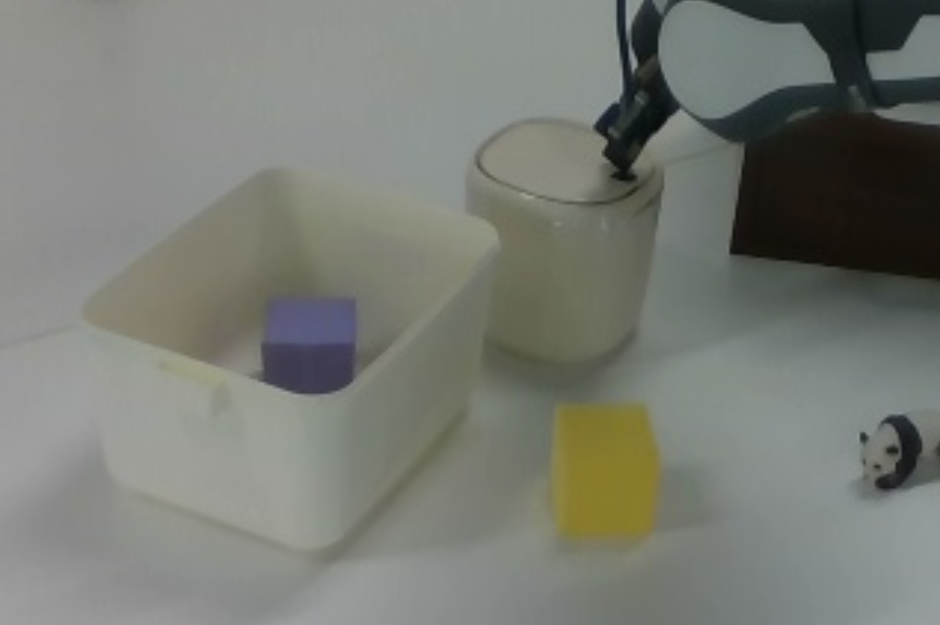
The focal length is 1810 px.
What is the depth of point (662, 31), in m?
0.97
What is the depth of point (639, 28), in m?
1.15
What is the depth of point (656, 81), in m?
1.15
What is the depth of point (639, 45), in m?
1.15
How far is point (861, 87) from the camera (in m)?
0.89
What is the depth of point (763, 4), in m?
0.92
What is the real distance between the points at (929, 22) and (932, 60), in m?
0.02
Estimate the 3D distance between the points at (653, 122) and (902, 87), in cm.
35.4
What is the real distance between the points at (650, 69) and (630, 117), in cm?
3.8
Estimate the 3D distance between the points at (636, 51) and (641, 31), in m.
0.02
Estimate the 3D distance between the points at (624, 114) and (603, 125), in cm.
1.5
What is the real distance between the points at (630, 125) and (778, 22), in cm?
28.2
